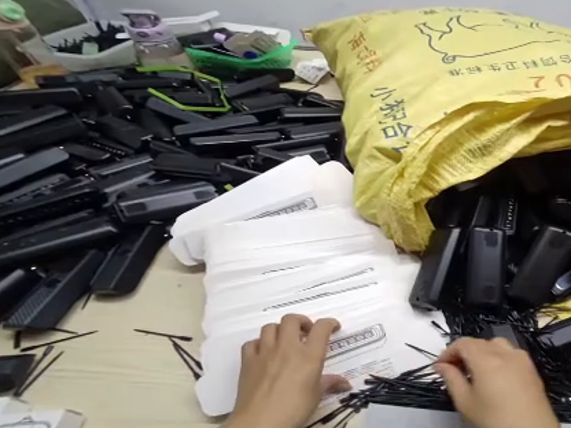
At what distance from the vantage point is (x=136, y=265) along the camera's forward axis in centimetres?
60.3

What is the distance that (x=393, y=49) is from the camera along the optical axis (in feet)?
2.109

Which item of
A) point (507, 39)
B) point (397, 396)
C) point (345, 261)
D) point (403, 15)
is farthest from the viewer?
point (403, 15)

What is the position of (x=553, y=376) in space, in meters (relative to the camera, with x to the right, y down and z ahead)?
(0.253, 0.215, 0.366)

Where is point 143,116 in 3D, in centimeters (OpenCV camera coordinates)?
(-22.2, -22.4, 86.8)

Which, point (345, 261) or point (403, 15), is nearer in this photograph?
point (345, 261)

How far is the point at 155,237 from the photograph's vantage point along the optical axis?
632 millimetres

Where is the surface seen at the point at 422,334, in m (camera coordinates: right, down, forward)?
(0.139, 0.168, 0.434)

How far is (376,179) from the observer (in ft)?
1.669

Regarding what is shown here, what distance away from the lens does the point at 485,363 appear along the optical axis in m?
0.293

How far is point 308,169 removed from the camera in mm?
598

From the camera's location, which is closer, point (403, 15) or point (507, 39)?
point (507, 39)

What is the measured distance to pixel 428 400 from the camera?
1.254ft

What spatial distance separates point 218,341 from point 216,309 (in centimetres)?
4.3

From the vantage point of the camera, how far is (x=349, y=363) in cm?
43.2

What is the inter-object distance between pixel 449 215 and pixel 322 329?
9.18 inches

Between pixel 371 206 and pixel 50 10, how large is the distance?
133.1 cm

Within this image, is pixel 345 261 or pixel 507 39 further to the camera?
pixel 507 39

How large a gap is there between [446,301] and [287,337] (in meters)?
0.180

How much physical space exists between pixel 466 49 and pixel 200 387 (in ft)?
2.073

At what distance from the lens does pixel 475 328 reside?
16.65 inches

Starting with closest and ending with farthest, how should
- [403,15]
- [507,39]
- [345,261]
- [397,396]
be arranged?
[397,396] → [345,261] → [507,39] → [403,15]

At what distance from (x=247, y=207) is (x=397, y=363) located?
0.995ft
